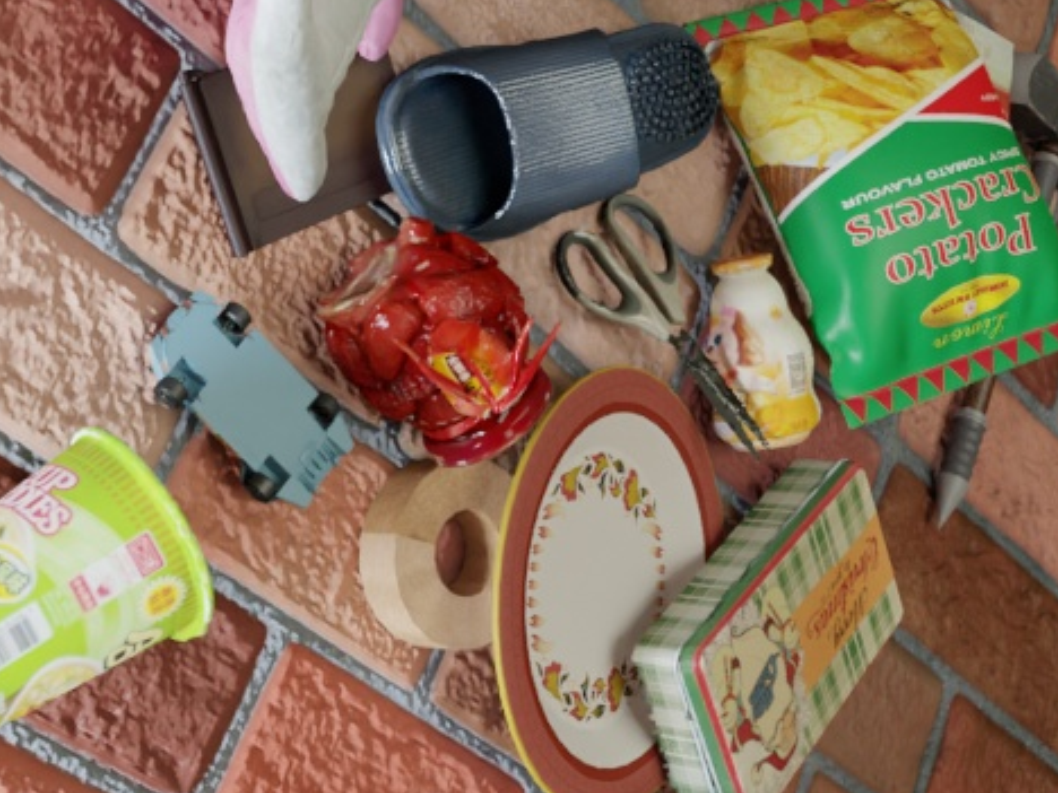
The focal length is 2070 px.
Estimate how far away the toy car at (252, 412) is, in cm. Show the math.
Edge pixels: (167, 317), (325, 477)
Actual size ≈ 10.4 cm
Apparent size = √((325 - 167)² + (477 - 317)²) = 225 px
Depth = focal length × actual size / apparent size = 2070 × 10.4 / 225 = 95.7 cm
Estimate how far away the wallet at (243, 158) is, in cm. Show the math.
Edge pixels: (181, 77), (394, 77)
Actual size ≈ 10.3 cm
Apparent size = 394 - 181 = 213 px
Depth = focal length × actual size / apparent size = 2070 × 10.3 / 213 = 100.1 cm
